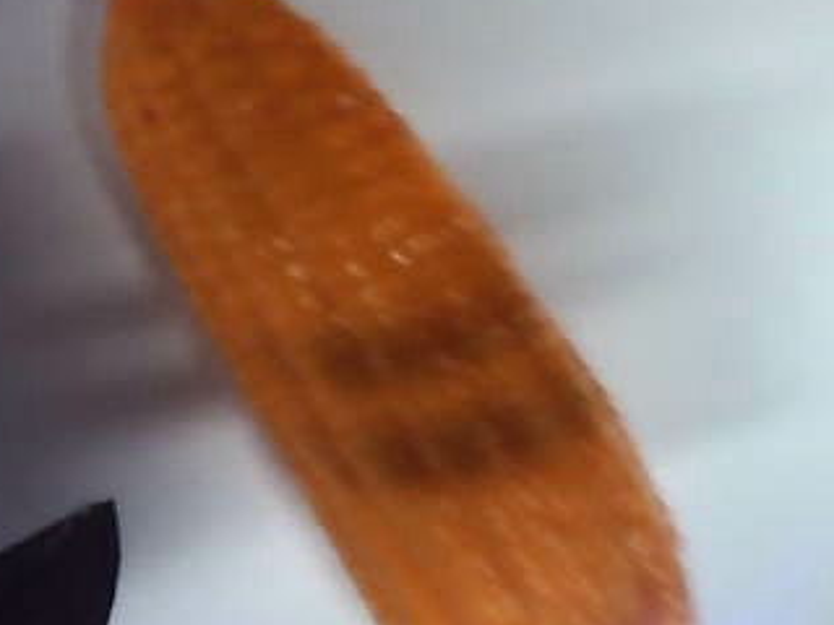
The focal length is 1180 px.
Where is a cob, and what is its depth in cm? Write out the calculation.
Location: (387, 415)
Opposite edges: (250, 409), (506, 258)
Size in the image = √((506 − 250)² + (409 − 258)²) = 297 px
Real size ≈ 4.2 cm
Distance from the camera = focal length × real size ÷ size in the image = 1180 × 4.2 ÷ 297 = 16.7 cm
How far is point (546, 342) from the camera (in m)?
0.169
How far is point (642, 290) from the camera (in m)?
0.221
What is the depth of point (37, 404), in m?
0.190
